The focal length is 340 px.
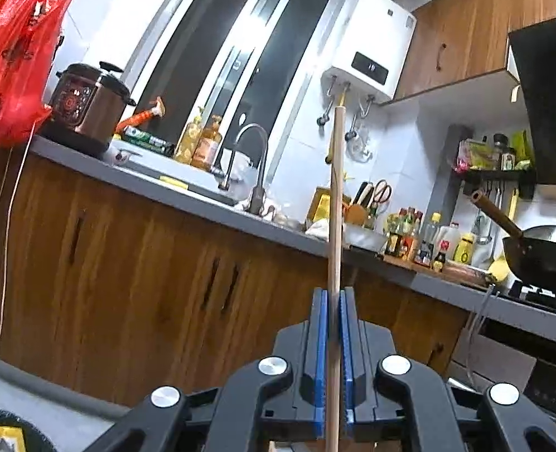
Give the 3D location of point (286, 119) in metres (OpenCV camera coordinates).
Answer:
(0.033, -0.521, 1.639)

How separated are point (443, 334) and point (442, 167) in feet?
3.476

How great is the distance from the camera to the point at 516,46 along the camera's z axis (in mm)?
863

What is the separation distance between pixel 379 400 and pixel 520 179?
135.3cm

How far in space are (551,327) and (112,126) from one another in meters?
1.270

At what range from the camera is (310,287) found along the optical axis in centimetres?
104.2

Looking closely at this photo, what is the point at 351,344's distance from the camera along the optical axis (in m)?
0.088

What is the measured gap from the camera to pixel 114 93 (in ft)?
3.150

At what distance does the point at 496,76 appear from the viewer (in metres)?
0.955

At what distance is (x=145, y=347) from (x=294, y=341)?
0.963 metres

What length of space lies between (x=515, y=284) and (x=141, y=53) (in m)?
1.778

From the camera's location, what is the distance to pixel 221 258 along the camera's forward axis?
95.4 cm

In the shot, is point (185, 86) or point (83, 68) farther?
point (185, 86)

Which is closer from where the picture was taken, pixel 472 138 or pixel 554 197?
pixel 554 197

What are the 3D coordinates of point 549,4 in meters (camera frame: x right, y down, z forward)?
(0.889, -0.767, 0.706)

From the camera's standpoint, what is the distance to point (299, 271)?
1026 mm

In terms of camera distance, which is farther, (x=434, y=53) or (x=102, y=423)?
(x=434, y=53)

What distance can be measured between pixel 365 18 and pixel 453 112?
0.636 m

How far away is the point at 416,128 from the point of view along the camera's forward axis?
146.0cm

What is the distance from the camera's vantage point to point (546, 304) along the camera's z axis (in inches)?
26.24

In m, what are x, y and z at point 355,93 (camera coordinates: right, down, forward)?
(0.370, -0.658, 1.583)

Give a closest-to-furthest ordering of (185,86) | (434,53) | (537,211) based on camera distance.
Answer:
(537,211) < (434,53) < (185,86)

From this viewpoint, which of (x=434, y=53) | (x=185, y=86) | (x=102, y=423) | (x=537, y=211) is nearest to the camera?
(x=102, y=423)
